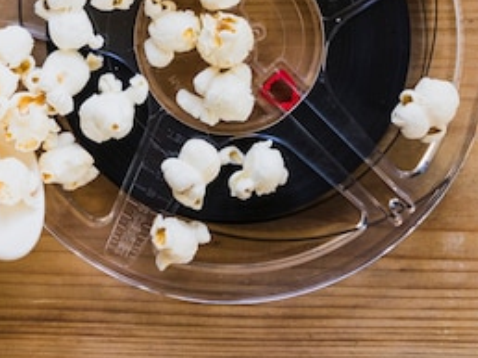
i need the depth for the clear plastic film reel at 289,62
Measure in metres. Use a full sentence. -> The range from the camera to the clear plastic film reel at 289,62 is 0.584 m.
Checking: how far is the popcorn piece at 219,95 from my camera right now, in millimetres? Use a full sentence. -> The camera is separated from the popcorn piece at 219,95 by 565 mm.
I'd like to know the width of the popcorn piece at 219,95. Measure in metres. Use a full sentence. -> The popcorn piece at 219,95 has a width of 0.025 m.
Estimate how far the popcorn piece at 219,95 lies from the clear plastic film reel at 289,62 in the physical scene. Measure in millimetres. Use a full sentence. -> The distance of the clear plastic film reel at 289,62 from the popcorn piece at 219,95 is about 33 mm.
